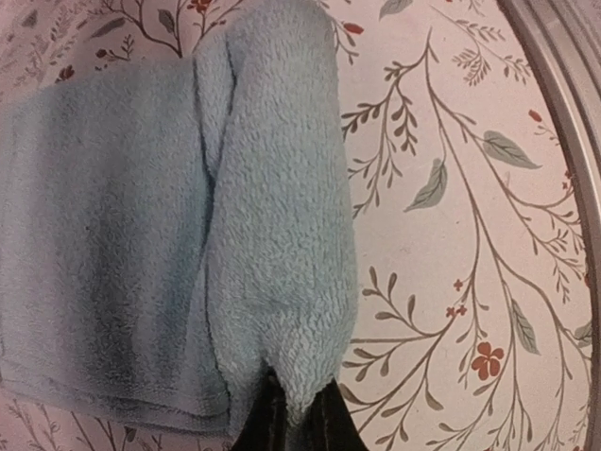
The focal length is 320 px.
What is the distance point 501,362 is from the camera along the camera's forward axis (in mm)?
109

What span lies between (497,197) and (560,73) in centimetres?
10.4

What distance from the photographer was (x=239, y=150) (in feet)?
0.317

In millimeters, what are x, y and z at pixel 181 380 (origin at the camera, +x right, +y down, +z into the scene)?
(-42, 55, 100)

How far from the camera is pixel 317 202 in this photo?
0.309 feet

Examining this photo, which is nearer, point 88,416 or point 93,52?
point 88,416

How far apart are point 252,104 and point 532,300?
0.137m

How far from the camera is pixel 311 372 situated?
79 mm

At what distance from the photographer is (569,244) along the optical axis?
0.381 ft

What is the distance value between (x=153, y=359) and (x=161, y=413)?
24 mm

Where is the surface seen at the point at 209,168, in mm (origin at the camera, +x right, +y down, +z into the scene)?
(-33, -21, 113)

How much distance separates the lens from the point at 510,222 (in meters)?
0.120

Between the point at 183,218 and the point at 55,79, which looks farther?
the point at 55,79

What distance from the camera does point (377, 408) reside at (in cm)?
10.9

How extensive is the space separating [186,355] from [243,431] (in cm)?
4.9

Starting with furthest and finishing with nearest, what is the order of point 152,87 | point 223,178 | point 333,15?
point 333,15
point 152,87
point 223,178

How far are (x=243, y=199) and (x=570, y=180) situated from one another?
15.5cm

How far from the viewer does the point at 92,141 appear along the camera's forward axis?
0.120 meters

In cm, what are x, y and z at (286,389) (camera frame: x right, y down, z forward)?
(-0.4, 4.3, 7.8)

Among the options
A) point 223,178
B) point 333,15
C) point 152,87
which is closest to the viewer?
point 223,178

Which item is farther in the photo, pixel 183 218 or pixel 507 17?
pixel 507 17

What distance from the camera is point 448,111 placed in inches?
5.15

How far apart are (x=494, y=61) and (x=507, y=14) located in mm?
52
